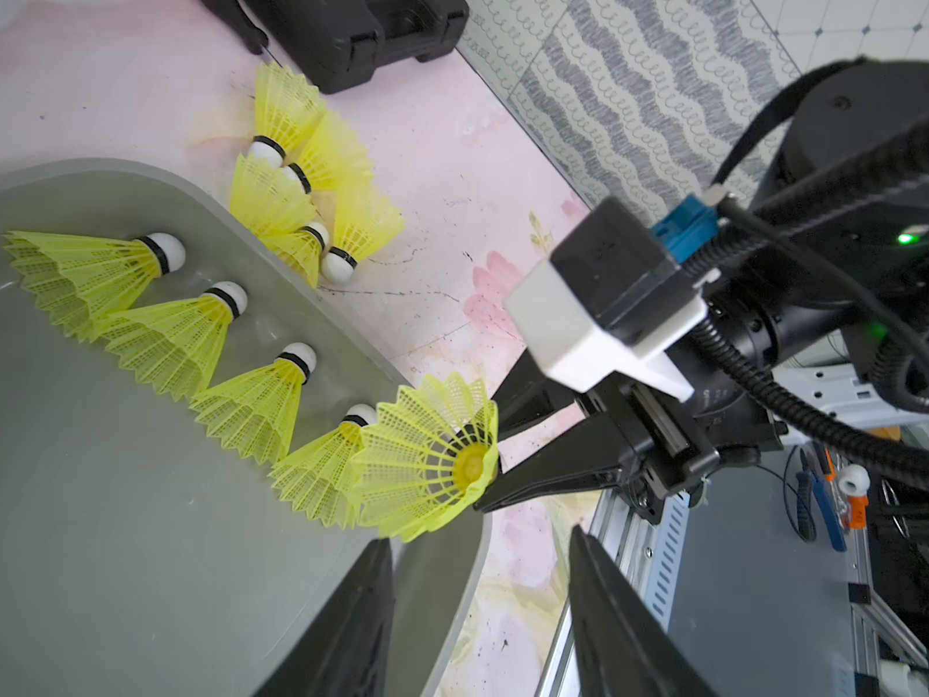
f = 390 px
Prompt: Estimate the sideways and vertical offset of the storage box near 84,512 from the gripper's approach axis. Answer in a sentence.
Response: Go 9.0 inches left and 3.8 inches down.

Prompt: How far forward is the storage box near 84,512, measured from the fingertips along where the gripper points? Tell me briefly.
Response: Roughly 3.7 inches ahead of the tips.

